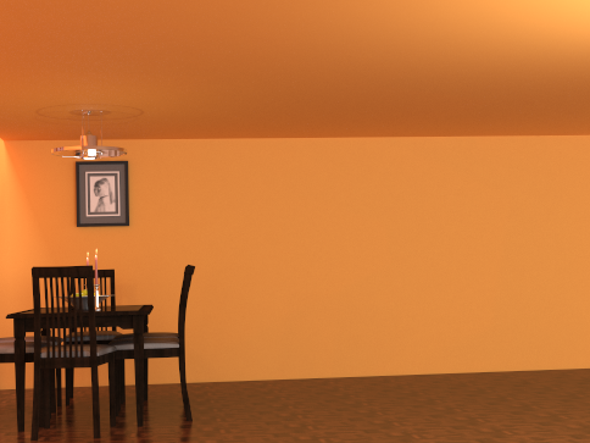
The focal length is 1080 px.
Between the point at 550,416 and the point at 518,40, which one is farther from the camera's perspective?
the point at 550,416

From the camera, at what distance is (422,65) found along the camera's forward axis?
16.9 ft

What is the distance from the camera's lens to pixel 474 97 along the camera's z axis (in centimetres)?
612

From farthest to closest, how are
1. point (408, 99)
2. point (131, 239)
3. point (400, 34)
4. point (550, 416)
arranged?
point (131, 239) > point (408, 99) > point (550, 416) > point (400, 34)

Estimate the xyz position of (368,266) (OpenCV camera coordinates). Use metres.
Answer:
(0.53, 0.32, 7.76)

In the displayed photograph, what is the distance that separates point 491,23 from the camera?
14.2ft

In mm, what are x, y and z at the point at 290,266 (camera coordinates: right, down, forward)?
(-30, 321, 7688)

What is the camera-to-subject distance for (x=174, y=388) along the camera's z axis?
23.6 feet

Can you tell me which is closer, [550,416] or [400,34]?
[400,34]

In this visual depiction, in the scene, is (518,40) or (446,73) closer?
(518,40)

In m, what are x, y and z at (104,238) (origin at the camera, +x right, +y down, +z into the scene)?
(-1.33, 0.12, 7.55)

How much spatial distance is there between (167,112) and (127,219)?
1.35 m

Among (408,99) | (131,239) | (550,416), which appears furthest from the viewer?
(131,239)

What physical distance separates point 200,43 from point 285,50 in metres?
0.40

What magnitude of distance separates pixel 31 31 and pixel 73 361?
1.60 meters

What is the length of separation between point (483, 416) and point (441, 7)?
89.5 inches

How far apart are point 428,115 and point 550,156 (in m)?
1.57

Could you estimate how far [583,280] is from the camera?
7.94 m

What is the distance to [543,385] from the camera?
6836 mm

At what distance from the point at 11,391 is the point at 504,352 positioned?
11.4ft

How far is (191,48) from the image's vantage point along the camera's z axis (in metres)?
4.65

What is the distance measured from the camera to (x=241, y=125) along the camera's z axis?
7023mm

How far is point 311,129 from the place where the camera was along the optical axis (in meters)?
7.34
